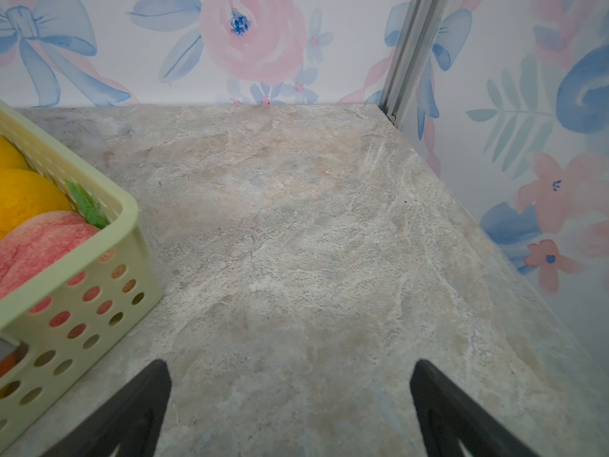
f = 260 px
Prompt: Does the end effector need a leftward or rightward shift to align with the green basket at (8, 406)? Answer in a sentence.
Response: To reach the green basket at (8, 406), the hand has to go left.

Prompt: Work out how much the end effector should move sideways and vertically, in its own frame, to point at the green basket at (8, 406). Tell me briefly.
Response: You'd move 13.4 centimetres to the left and 3.5 centimetres down.

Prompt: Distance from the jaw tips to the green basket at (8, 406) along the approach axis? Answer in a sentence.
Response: To be level with the green basket at (8, 406), the gripper must still advance 0.8 centimetres.

